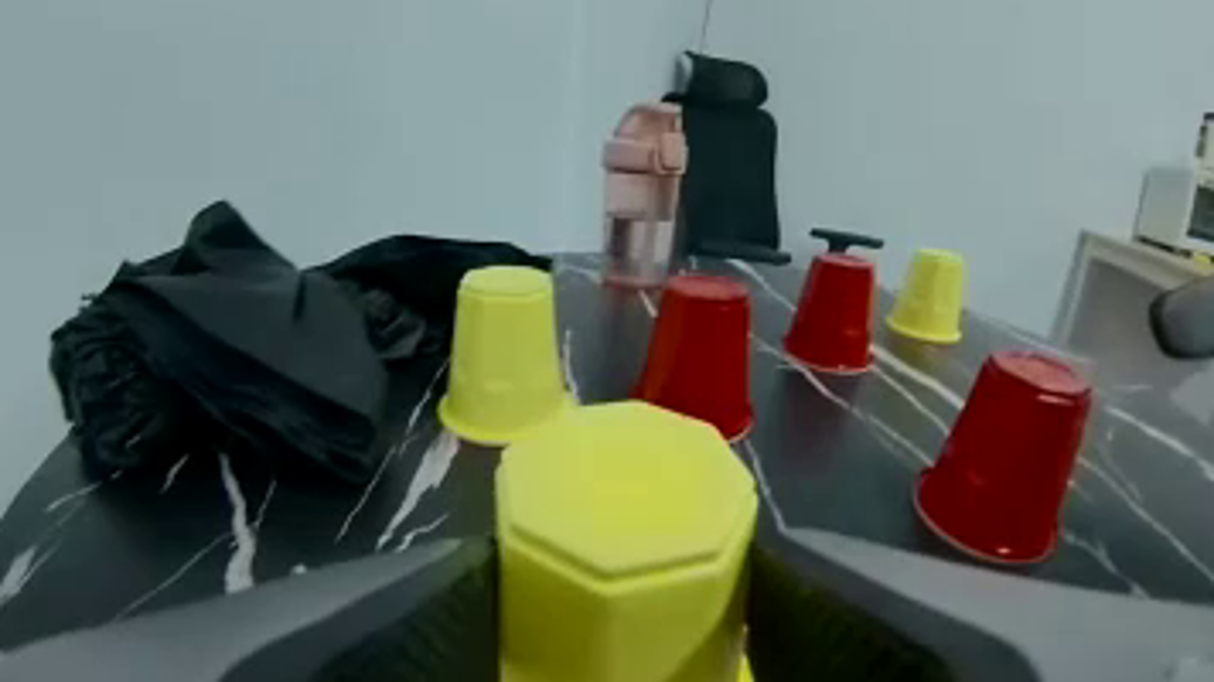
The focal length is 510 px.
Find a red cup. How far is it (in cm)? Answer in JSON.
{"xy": [697, 369], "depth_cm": 26.0}
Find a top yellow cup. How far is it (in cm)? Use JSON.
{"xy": [929, 308], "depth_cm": 42.7}
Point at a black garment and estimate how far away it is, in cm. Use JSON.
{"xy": [209, 346], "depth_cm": 18.8}
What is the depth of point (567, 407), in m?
0.285
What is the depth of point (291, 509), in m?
0.185
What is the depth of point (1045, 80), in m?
1.329
